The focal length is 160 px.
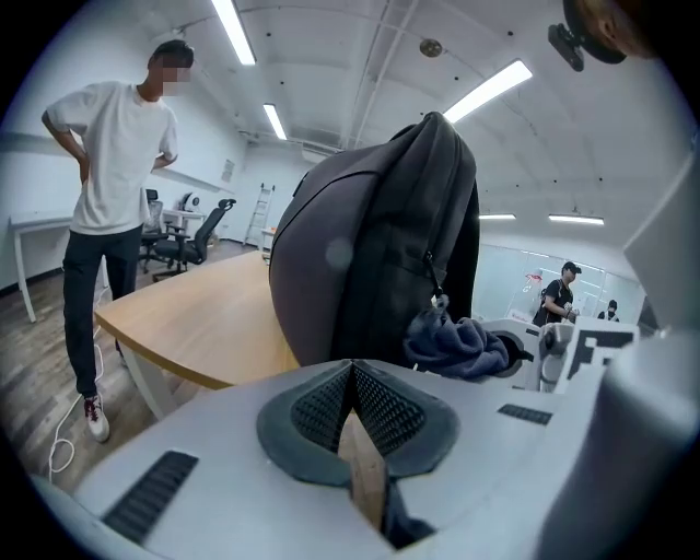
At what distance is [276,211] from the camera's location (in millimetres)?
4305

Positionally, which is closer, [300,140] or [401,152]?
[401,152]

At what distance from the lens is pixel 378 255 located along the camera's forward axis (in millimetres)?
149

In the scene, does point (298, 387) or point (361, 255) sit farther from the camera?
point (361, 255)

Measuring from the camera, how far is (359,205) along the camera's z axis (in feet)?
0.452

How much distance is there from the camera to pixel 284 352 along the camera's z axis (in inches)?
9.33

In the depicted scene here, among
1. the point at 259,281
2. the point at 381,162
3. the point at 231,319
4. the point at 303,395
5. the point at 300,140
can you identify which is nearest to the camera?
the point at 303,395

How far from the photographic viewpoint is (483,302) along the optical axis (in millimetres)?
4356

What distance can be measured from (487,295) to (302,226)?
19.586 ft

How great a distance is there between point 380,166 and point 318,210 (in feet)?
0.247

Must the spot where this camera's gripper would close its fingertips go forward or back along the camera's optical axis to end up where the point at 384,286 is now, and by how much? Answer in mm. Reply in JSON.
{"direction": "forward", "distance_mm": 44}

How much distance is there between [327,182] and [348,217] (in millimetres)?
73

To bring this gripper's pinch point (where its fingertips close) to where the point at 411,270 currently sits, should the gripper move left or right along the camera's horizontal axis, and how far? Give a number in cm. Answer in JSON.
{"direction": "right", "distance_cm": 5.4}

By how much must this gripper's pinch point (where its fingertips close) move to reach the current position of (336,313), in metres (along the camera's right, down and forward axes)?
(-0.021, -0.022, 0.042)

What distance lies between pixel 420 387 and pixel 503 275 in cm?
591.7

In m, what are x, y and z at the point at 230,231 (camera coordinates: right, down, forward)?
(-3.556, -1.427, 4.162)

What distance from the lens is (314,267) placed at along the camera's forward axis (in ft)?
0.534

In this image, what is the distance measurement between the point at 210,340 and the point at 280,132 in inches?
165.36

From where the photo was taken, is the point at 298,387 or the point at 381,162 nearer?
the point at 298,387

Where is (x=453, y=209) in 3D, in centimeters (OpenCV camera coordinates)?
(12.4, -8.5, 17.3)

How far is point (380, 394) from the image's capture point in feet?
0.253

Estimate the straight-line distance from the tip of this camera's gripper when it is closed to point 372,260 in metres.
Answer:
0.081

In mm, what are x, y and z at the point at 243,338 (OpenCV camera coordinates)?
(-174, 96, 233)

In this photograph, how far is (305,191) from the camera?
8.21 inches

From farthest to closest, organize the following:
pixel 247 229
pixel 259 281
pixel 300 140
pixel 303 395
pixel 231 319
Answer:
1. pixel 247 229
2. pixel 300 140
3. pixel 259 281
4. pixel 231 319
5. pixel 303 395

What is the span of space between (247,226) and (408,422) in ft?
17.754

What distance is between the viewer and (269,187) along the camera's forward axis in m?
4.100
